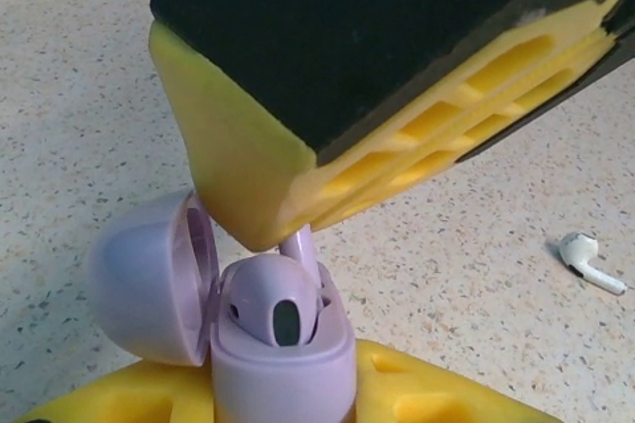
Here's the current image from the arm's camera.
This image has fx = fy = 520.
depth at the pale purple earbud at [281, 312]	2.7in
distance camera to the charging case at [281, 394]	2.6in
straight-line distance the white earbud at [578, 252] to the pale purple earbud at [281, 312]	8.5in
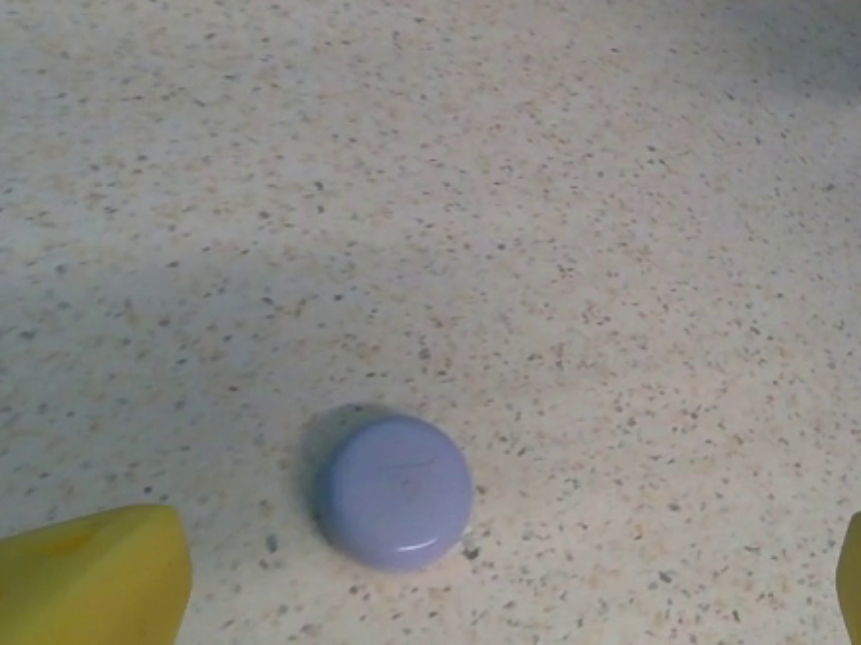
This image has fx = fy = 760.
depth at the round purple case at [395, 486]	9.3in
